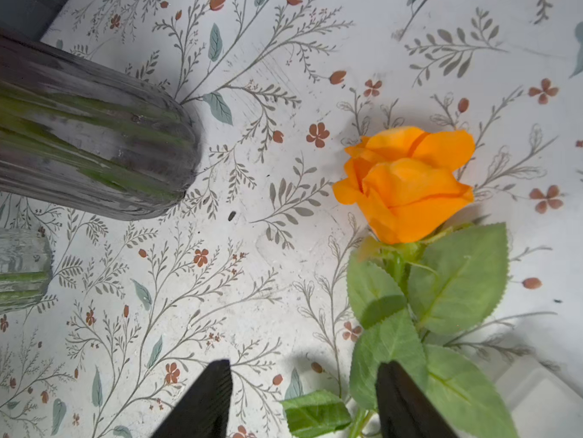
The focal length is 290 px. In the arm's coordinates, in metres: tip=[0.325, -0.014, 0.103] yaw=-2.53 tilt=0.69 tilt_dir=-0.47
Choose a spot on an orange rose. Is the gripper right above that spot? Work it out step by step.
Orange rose: at (405, 183)
Where the gripper would land: (366, 322)
Gap right in the picture ≈ 0.026 m
Gap up in the picture ≈ 0.068 m
Picture right, in the arm's axes = (cos(yaw), sin(yaw)) = (cos(-2.53), sin(-2.53)) = (-0.819, -0.574)
Picture up, in the arm's axes = (-sin(yaw), cos(yaw)) = (0.574, -0.819)
Move = gap right × picture right + gap up × picture up = 0.026 × (-0.819, -0.574) + 0.068 × (0.574, -0.819) = (0.018, -0.071) m
Target = tip + move = (0.325, -0.014) + (0.018, -0.071) = (0.343, -0.085) m
Distance to move = √(0.018² + (-0.071)²) = 0.073 m
Lined up (within 0.02 m)? 0.073 ≥ 0.02, so no
